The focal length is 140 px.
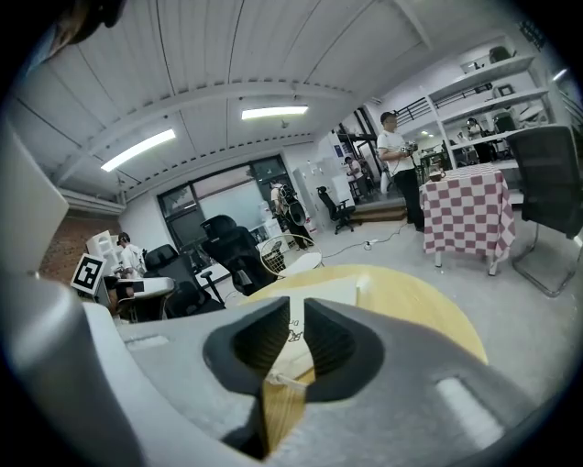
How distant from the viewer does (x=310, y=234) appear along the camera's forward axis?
369.3cm

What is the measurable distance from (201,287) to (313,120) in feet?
15.085

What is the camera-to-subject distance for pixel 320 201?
3691 mm

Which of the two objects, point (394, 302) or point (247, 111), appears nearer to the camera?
point (394, 302)

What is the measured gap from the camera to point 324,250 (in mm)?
2570

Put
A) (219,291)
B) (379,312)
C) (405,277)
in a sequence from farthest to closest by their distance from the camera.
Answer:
1. (219,291)
2. (405,277)
3. (379,312)

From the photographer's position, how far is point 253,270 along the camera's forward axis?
1.264 metres

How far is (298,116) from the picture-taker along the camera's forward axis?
288.0 cm

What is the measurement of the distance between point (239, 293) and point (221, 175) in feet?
10.206

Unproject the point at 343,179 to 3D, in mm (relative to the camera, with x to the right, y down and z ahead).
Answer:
(1651, -1721, 4073)

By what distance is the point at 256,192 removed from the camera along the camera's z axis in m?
3.856

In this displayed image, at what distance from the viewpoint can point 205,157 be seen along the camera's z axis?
9.647 ft

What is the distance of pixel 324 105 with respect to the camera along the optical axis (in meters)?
2.605

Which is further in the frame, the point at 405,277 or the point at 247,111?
the point at 247,111

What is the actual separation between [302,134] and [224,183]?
9.674 feet

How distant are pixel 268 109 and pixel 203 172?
2.457m

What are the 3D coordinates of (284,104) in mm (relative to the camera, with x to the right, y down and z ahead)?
(-153, -2680, 2223)

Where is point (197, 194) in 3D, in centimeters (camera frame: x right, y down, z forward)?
(-252.6, -101.5, 323.5)

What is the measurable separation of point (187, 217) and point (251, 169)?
7.413 feet

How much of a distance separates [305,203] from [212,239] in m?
3.189

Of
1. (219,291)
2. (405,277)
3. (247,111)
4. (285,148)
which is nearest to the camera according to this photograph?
(405,277)

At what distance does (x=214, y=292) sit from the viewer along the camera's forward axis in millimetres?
1162

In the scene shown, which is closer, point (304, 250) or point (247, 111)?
point (247, 111)
